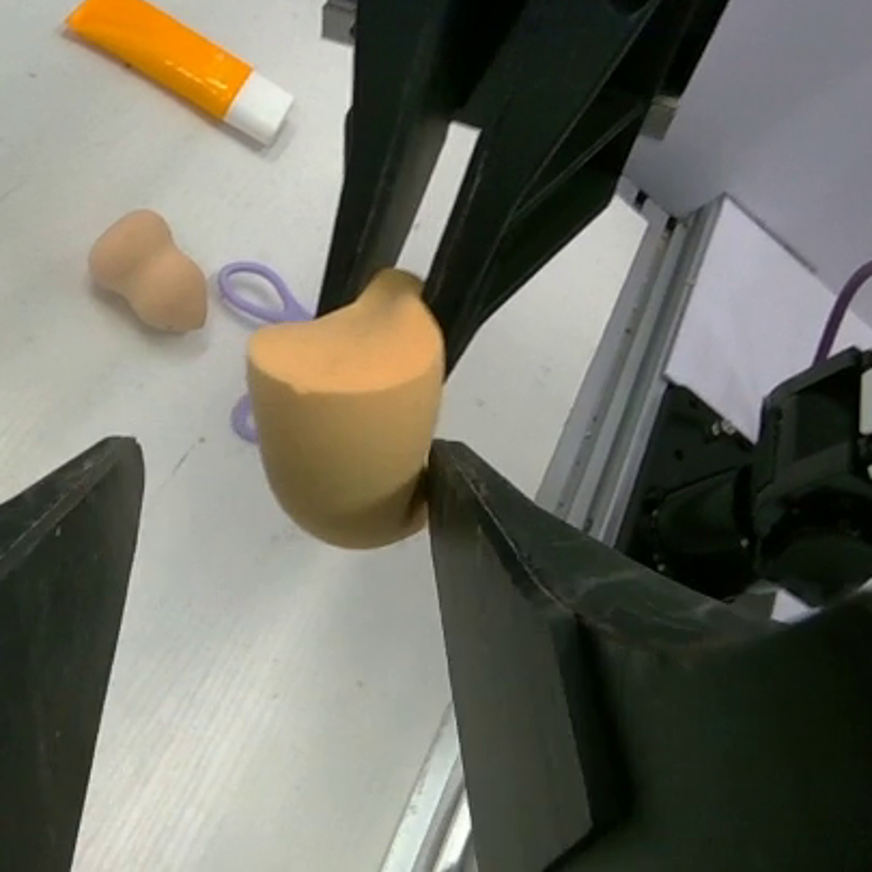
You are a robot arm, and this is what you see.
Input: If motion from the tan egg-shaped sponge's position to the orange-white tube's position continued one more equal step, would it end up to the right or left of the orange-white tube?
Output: left
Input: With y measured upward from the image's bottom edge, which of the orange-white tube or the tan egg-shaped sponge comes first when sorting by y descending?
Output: the orange-white tube
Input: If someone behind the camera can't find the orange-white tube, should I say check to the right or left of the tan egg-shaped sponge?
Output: left
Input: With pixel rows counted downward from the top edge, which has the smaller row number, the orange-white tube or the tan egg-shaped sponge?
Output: the orange-white tube
